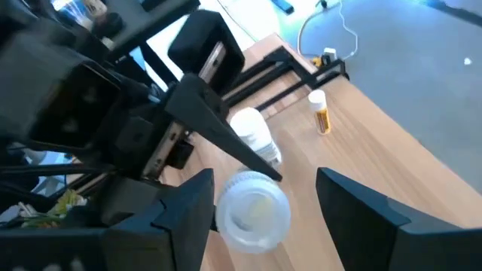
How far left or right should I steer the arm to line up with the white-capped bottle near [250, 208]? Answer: Left by 0.9 cm
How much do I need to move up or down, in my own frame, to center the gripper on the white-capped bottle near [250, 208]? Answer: Down by 1.0 cm
